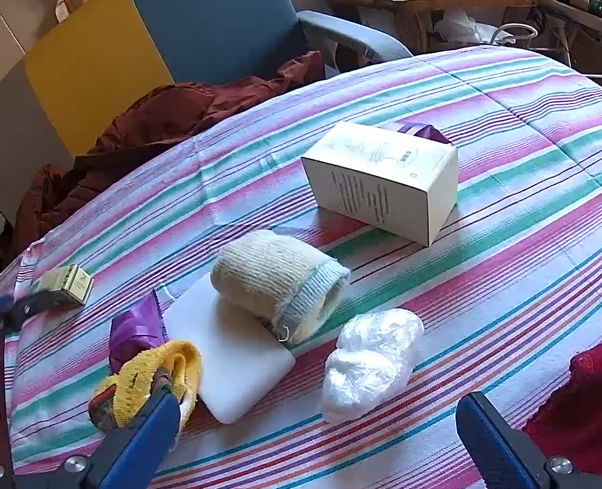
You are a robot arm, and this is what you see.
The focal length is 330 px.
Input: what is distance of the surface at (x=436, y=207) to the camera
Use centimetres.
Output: 19.7 centimetres.
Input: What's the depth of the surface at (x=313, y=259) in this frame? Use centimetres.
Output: 18.6 centimetres.
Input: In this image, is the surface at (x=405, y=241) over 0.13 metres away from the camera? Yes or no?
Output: Yes.
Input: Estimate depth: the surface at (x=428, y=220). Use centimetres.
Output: 19.5 centimetres.
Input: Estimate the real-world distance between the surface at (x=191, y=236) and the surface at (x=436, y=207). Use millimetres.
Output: 207 millimetres.
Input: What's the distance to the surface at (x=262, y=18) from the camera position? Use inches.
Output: 29.5 inches.
